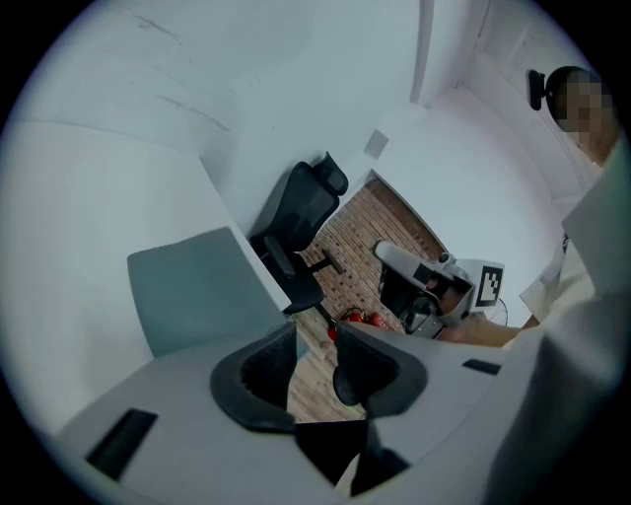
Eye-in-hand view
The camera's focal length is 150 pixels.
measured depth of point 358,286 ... 144.4 cm
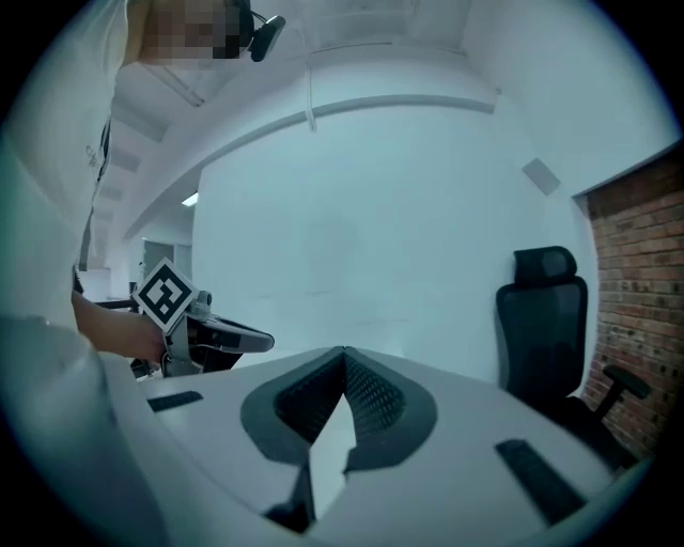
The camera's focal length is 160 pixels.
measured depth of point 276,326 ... 77.3 cm
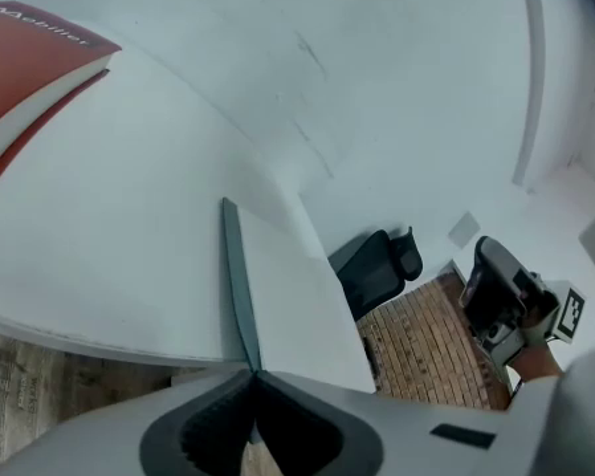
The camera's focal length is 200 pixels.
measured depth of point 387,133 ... 68.6 cm
